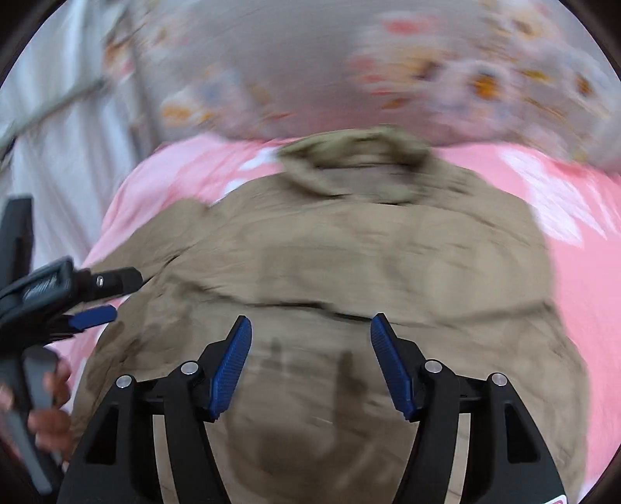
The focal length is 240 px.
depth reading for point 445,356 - 13.7 centimeters
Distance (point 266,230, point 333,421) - 22.5 centimeters
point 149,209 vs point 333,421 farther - point 149,209
